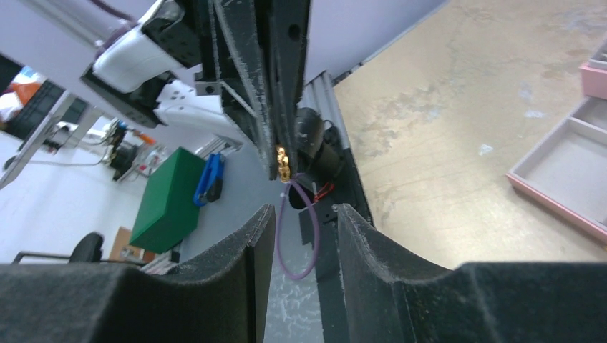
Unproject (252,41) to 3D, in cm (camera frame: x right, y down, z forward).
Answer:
(-3.1, -7.3, 16.6)

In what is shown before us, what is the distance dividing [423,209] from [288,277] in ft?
0.794

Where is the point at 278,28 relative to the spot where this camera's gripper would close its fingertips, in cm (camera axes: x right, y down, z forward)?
(-1.5, -9.7, 2.1)

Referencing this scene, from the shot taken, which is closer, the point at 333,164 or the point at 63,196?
the point at 333,164

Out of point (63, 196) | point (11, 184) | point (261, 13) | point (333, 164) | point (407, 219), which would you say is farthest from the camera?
point (63, 196)

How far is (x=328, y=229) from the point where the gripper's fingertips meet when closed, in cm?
36.4

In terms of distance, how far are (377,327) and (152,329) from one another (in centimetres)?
4.6

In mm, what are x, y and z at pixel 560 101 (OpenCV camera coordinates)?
(307, -92, 375)

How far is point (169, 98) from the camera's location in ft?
1.576

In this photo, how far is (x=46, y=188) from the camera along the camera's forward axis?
2.288m

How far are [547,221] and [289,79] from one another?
32.2cm

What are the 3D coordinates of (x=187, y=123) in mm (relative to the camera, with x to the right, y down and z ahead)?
(-195, -85, 494)

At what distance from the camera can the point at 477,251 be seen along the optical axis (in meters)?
0.357

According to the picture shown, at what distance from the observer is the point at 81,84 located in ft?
2.604

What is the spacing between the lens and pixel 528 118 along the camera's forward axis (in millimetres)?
390

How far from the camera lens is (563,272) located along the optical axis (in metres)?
0.033

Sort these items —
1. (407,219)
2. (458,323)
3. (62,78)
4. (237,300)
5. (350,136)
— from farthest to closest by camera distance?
(62,78) → (350,136) → (407,219) → (237,300) → (458,323)

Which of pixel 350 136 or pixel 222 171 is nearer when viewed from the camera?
pixel 350 136

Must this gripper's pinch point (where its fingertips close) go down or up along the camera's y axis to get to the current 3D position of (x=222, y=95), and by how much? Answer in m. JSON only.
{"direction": "up", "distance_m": 0.070}

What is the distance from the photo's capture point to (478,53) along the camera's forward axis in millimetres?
486

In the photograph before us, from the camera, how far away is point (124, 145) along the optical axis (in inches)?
57.42

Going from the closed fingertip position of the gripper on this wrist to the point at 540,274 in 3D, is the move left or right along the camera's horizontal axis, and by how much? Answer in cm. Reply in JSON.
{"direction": "right", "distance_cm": 2.6}

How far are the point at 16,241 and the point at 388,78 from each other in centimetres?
261.9

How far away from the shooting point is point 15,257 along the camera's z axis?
193.4cm

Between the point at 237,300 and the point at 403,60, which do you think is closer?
the point at 237,300

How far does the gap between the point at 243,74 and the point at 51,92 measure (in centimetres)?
334.5

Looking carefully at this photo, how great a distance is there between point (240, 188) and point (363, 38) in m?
0.439
